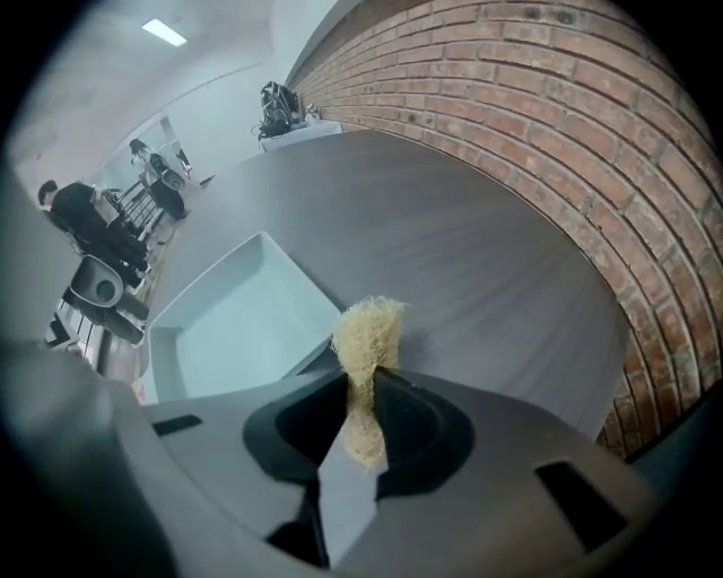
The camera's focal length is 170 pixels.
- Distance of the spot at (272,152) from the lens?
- Roughly 22.4 inches.
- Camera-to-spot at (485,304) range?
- About 6.3 inches from the camera.
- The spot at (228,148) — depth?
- It's about 96.9 inches away.
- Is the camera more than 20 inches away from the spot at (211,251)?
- Nope.
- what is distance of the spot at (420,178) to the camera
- I'd estimate 12.6 inches.
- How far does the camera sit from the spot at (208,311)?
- The spot at (208,311) sits about 6.9 inches away.
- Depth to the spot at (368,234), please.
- Approximately 9.0 inches.
